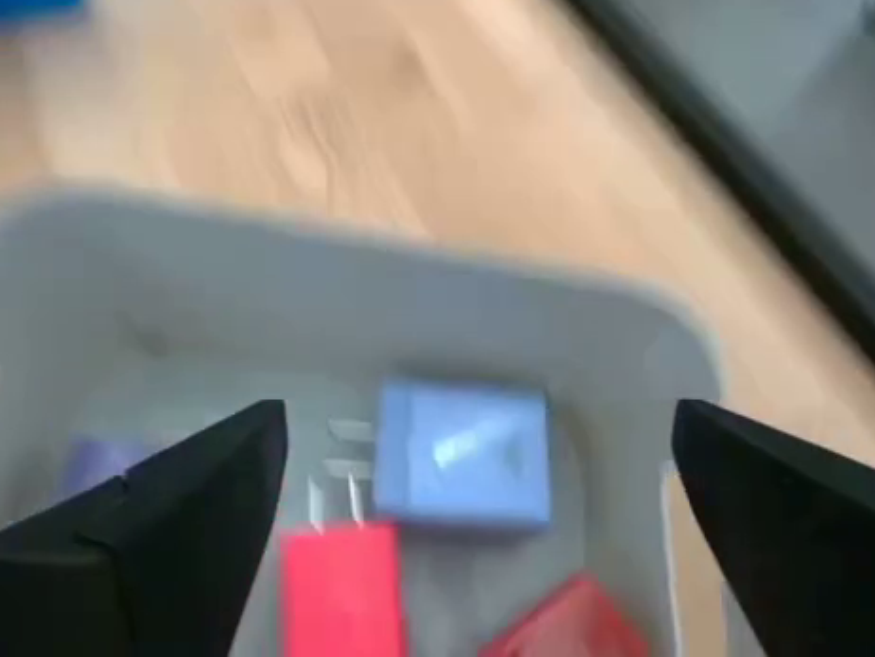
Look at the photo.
Operator: up or down, end-effector frame, gripper line to the light blue block at pixel (461,449), how far
Robot: Down by 2.0 inches.
Operator: How much does the wrist need to advance for the fingertips to be even with the light blue block at pixel (461,449)?
Robot: Approximately 2.9 inches.
